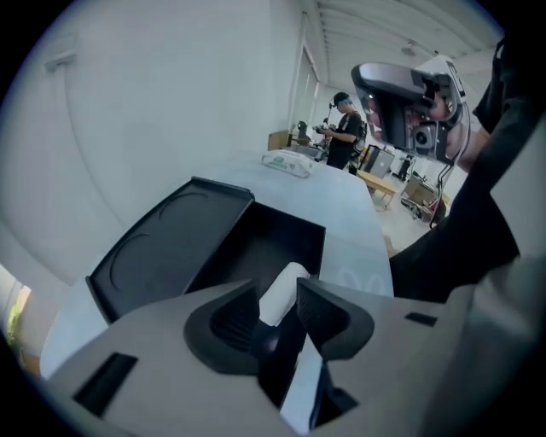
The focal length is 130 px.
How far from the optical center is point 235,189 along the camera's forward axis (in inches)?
8.27

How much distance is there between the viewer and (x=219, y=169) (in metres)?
0.429

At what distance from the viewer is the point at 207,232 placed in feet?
0.515

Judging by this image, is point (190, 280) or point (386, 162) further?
point (386, 162)

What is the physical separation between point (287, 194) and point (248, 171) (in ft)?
0.592

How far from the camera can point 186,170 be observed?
0.497 meters

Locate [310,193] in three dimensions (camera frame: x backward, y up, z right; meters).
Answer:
(-0.369, 0.071, 0.104)

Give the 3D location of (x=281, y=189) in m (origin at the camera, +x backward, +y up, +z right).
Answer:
(-0.367, 0.082, 0.018)

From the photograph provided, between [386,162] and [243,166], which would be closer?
[243,166]

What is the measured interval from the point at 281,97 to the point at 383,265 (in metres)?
1.650

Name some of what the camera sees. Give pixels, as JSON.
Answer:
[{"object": "white roll", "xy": [286, 284]}]

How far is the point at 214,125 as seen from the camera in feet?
1.774

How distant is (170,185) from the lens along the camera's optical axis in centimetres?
44.4

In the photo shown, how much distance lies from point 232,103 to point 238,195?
0.737m

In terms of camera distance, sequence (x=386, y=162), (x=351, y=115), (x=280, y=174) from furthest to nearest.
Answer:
(x=386, y=162) > (x=351, y=115) > (x=280, y=174)

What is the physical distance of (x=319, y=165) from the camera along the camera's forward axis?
555 mm

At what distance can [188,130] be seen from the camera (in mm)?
422

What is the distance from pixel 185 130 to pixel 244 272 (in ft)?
1.957
